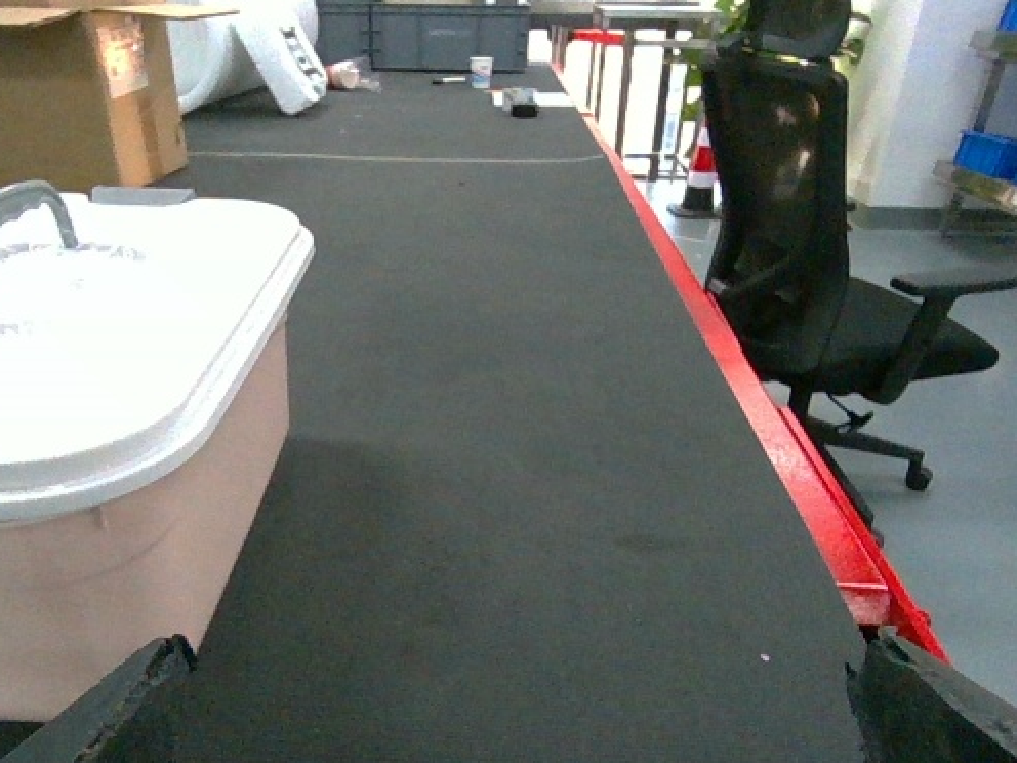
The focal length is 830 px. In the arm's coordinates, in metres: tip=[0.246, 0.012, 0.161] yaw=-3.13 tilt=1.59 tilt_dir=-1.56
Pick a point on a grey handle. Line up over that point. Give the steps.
Grey handle: pixel (11, 202)
Where the gripper would land: below the picture
Error right in the picture ~ -0.215 m
Error up in the picture ~ 0.314 m
Picture right, in the arm's axes = (cos(yaw), sin(yaw)) = (cos(-3.13), sin(-3.13)) = (-1.000, -0.012)
Picture up, in the arm's axes = (-sin(yaw), cos(yaw)) = (0.012, -1.000)
Move = error right * picture right + error up * picture up = -0.215 * (-1.000, -0.012) + 0.314 * (0.012, -1.000) = (0.219, -0.311) m
Goal = tip + move = (0.246, 0.012) + (0.219, -0.311) = (0.465, -0.299) m
Distance to move = sqrt(0.219**2 + (-0.311)**2) = 0.380 m
Lined up before the move (within 0.02 m)? 0.380 >= 0.02, so no
